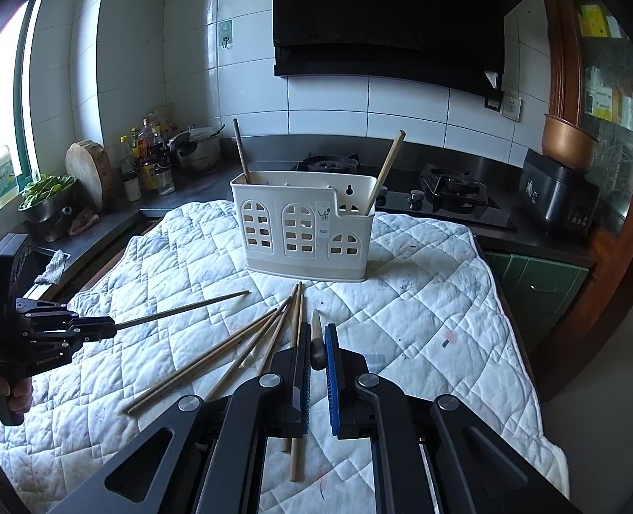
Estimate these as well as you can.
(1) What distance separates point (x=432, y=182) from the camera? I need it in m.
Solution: 0.777 m
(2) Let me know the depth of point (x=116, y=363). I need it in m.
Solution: 0.240 m
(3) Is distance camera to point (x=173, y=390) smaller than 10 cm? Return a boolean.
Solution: false
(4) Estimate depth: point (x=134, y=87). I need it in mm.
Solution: 752 mm
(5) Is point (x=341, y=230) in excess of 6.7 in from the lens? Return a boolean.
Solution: true
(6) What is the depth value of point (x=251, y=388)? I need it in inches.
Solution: 2.6 in
